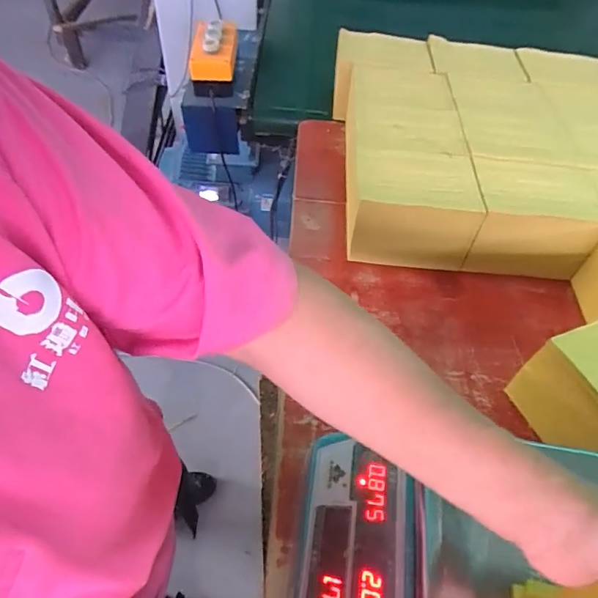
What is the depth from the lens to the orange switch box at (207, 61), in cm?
84.3
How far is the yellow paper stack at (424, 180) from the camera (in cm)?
71.5
